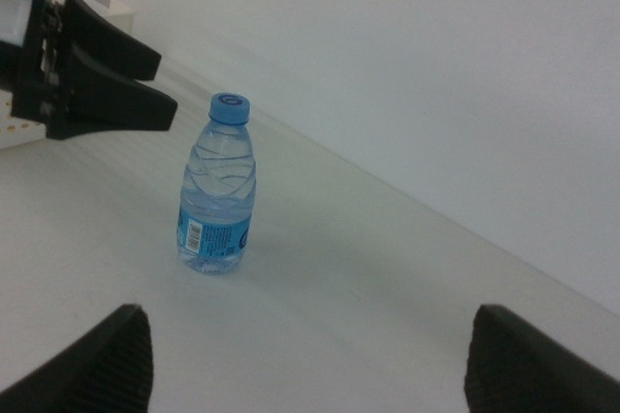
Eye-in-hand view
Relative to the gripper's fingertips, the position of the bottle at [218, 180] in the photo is higher.
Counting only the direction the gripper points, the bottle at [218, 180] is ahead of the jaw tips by 31.9 cm.
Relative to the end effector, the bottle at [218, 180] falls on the left.
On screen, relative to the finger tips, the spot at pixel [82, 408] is lower.
